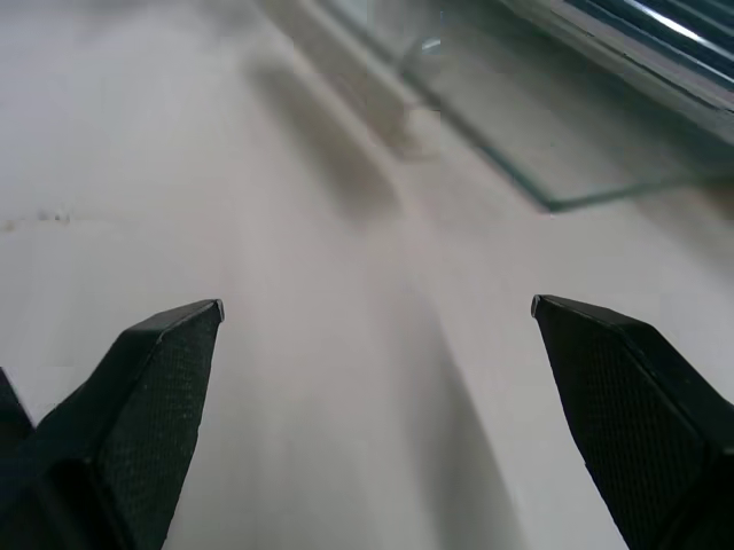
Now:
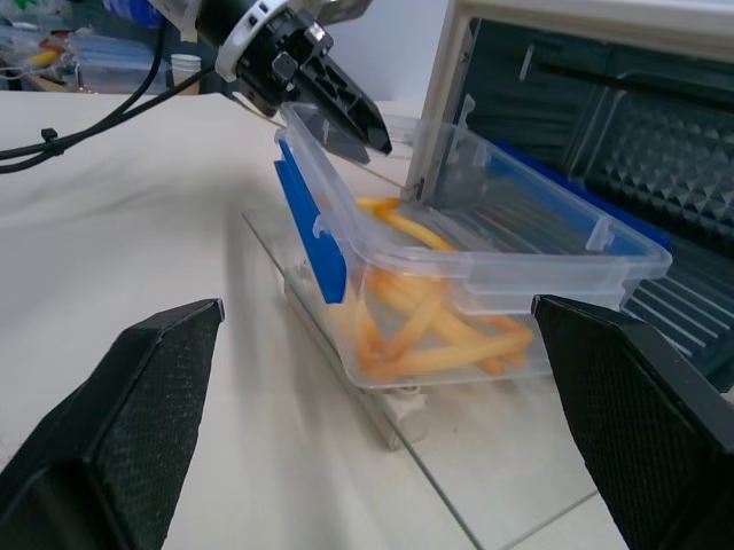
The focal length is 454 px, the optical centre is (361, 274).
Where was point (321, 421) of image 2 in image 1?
[298, 216]
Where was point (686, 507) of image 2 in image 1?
on the gripper
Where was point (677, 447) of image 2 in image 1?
on the gripper
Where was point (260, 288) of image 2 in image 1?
[223, 78]
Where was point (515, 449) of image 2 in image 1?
[528, 231]
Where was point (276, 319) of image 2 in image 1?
[243, 110]
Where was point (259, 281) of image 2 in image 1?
[222, 70]
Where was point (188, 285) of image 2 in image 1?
[136, 83]
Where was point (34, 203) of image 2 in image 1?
out of view
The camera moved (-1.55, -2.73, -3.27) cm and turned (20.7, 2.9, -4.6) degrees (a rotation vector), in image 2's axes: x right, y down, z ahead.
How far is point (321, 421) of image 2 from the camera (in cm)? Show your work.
Same point in image 1: (298, 216)
Lens distortion: small
With the camera's turn undone = (298, 216) rotated by (-20.7, -2.9, 4.6) degrees = (271, 376)
Disparity in x = 271 - 321 = -50 px
Pixels from centre = 271 - 361 = -90 px
Depth = (focal length × move right - pixels from centre × move ahead) / disparity = (454 × (-1.55) - (-90) × (-3.27)) / (-50) = (-703.7 - 294.3) / (-50) = -998 / (-50) = 20.0 cm
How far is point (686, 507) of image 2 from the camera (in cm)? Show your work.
Same point in image 1: it moves with the camera, so can't triangulate
Depth by eye ≈ 5.8 cm
